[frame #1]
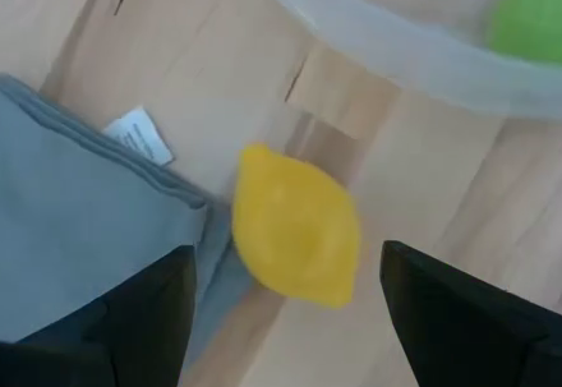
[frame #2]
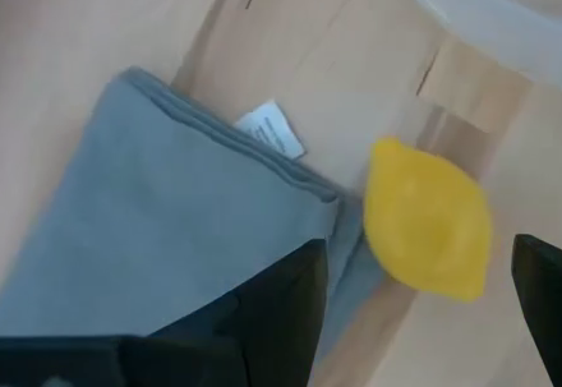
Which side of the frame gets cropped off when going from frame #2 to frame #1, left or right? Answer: left
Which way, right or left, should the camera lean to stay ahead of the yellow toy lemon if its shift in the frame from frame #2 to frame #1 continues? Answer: left
